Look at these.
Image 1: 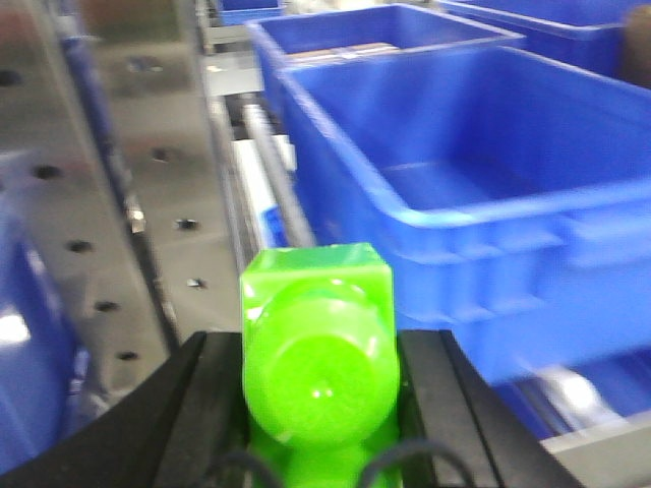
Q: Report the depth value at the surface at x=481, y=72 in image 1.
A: 26.7 inches
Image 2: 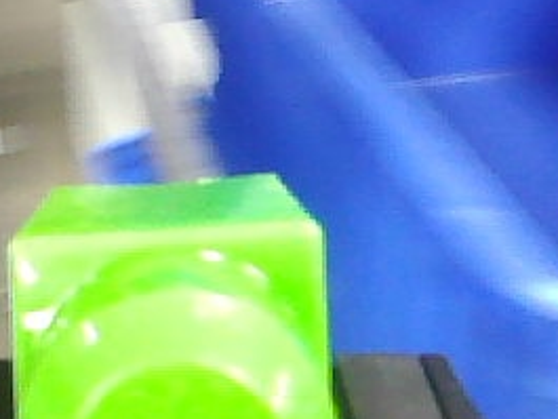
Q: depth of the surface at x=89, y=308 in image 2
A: 3.7 inches
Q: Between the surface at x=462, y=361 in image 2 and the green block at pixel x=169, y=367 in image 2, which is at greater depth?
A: the surface at x=462, y=361 in image 2
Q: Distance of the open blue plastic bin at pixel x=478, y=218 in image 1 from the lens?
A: 11.3 inches
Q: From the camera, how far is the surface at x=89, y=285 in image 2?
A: 3.7 inches
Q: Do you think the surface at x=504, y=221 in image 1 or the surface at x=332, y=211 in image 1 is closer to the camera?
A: the surface at x=504, y=221 in image 1
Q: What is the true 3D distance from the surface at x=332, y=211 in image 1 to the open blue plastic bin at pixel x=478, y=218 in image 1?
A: 7.8 inches
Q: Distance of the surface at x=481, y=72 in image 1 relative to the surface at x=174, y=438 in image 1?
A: 27.2 inches
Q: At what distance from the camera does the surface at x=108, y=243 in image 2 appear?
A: 3.8 inches
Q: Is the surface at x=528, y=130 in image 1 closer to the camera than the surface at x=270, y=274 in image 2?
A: no
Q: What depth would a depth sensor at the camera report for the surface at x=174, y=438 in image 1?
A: 3.0 inches
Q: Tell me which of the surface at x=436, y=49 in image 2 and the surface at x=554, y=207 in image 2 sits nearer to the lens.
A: the surface at x=554, y=207 in image 2
